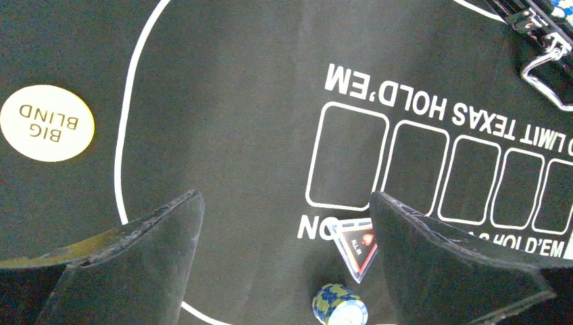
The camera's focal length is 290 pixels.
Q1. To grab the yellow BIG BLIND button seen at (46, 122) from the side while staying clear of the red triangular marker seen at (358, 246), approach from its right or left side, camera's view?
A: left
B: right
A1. A

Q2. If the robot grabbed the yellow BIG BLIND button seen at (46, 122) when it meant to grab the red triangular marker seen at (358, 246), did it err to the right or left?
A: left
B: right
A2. A

